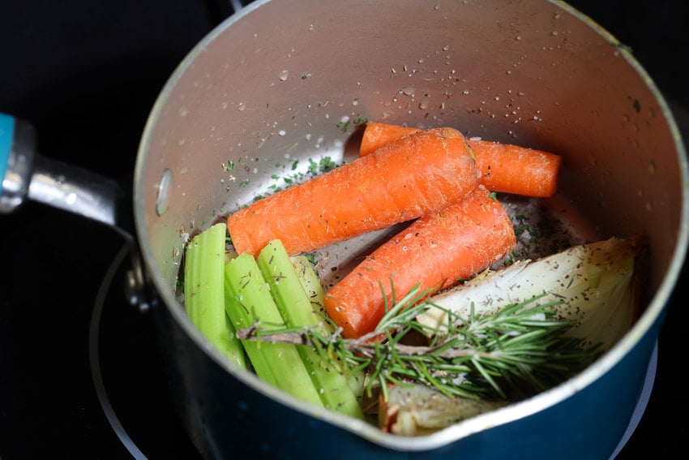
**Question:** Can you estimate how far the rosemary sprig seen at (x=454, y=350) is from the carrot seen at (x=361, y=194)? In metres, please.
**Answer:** 0.07 m.

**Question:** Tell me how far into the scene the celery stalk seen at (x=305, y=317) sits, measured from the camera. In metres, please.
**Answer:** 0.30 m.

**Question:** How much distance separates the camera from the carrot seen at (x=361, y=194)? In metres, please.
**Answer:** 0.32 m.

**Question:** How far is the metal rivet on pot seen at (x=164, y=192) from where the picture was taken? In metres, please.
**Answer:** 0.29 m.

